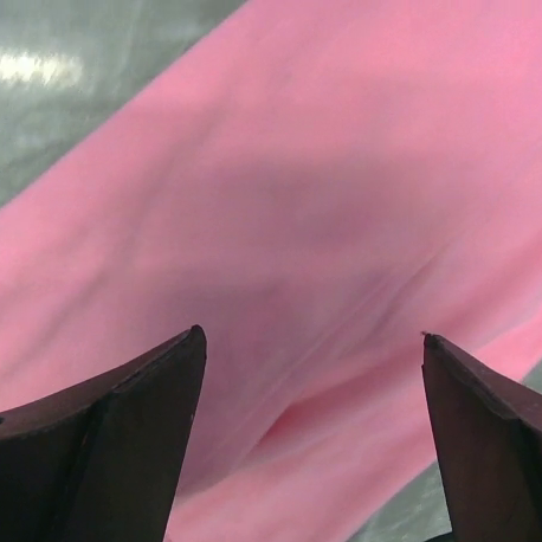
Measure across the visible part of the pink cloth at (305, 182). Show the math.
True size ≈ 15.6 cm
Endpoints: (188, 54), (447, 337)
Size in the image = √((447 − 188)² + (337 − 54)²) = 384 px
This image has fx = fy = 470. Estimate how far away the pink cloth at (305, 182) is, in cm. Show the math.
Distance from the camera = focal length × true size / size in the image = 470 × 15.6 / 384 = 19.1 cm
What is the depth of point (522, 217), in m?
0.217
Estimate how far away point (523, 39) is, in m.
0.192
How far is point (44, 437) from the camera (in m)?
0.069
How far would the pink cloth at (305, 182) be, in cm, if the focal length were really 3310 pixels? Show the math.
Distance from the camera = focal length × true size / size in the image = 3310 × 15.6 / 384 = 134.5 cm
